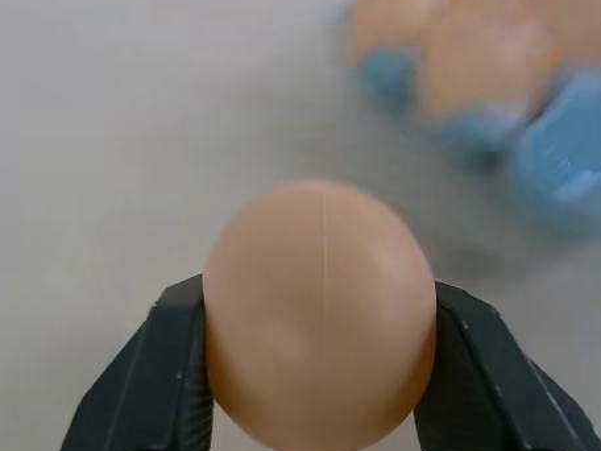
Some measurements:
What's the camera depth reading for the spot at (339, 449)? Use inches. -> 2.9 inches.
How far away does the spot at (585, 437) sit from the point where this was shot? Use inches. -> 2.5 inches.
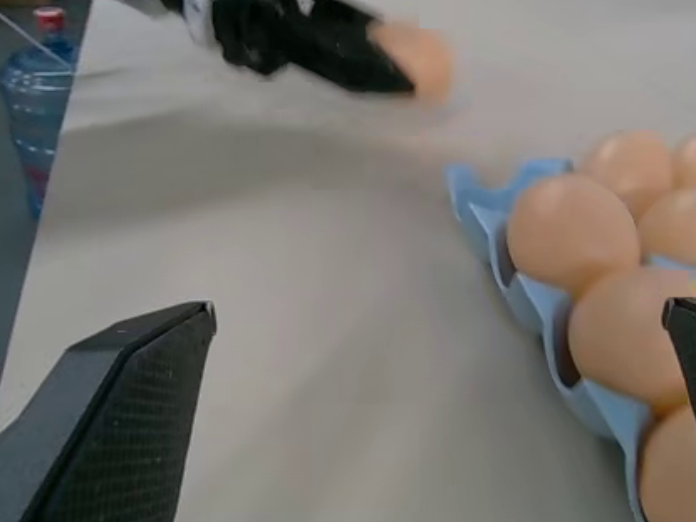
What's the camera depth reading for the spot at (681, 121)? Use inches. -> 16.3 inches.
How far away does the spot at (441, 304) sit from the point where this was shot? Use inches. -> 9.5 inches.
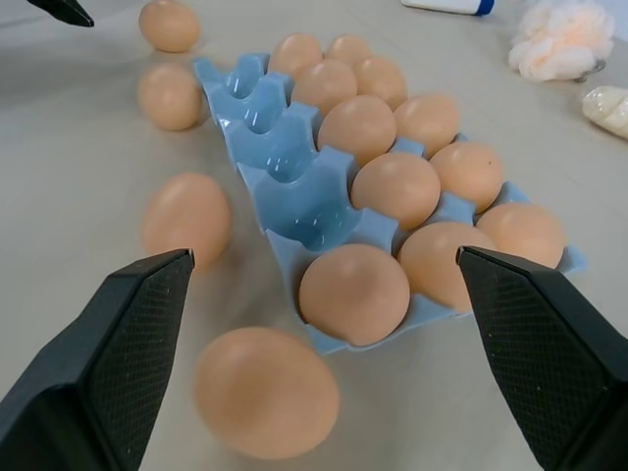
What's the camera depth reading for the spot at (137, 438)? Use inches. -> 2.7 inches.
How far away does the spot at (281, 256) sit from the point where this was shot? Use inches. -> 6.3 inches.
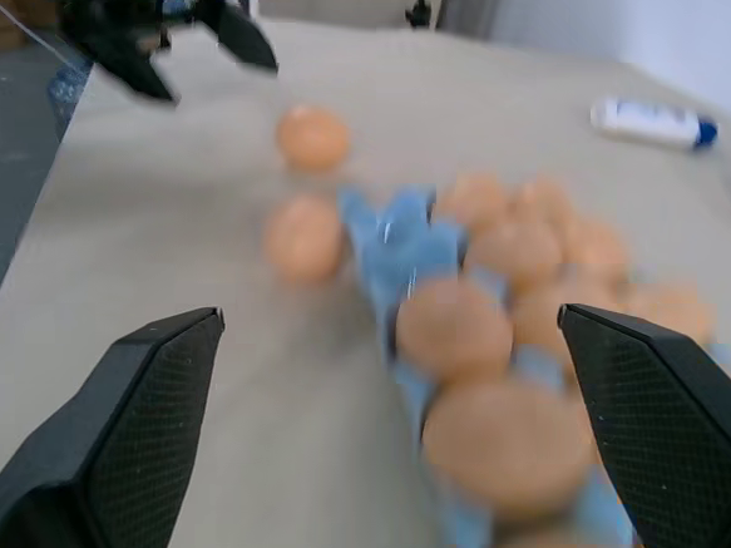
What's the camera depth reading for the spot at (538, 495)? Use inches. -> 5.3 inches.
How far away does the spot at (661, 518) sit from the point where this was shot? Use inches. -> 2.7 inches.
